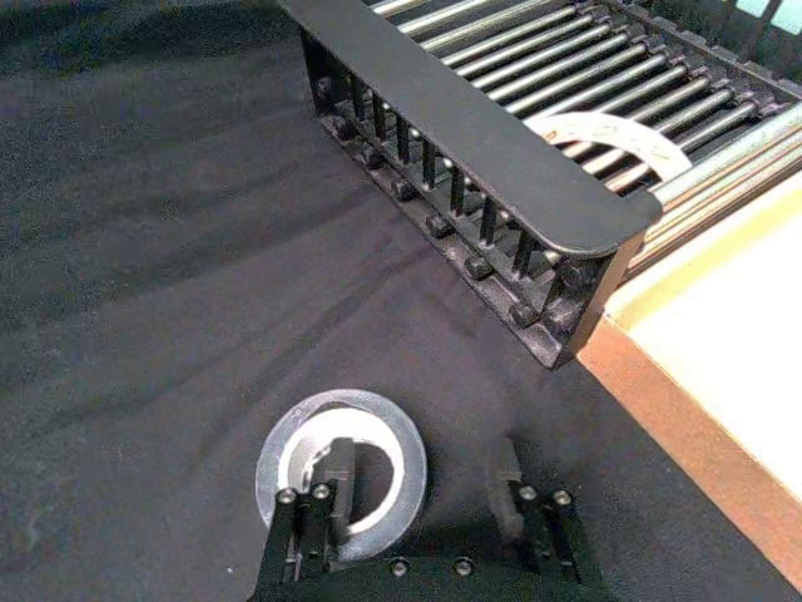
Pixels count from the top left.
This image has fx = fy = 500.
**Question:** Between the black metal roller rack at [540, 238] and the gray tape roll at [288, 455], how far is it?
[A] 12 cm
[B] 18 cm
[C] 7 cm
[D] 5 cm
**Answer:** [A] 12 cm

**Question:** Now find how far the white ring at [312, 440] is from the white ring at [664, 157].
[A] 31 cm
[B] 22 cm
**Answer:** [B] 22 cm

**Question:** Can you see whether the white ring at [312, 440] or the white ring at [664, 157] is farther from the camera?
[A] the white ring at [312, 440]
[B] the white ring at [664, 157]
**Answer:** [B] the white ring at [664, 157]

